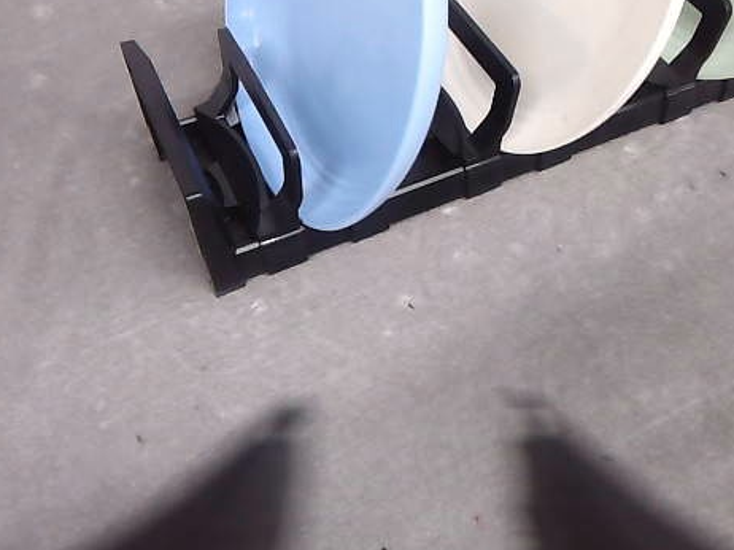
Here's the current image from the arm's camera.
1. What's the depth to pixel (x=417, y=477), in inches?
Roughly 13.2 in.
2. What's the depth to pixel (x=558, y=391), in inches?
Roughly 14.0 in.
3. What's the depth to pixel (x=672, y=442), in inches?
Roughly 13.4 in.
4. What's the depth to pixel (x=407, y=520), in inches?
Roughly 12.8 in.
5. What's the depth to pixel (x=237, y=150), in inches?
Roughly 16.3 in.
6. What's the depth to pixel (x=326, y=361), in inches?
Roughly 14.5 in.
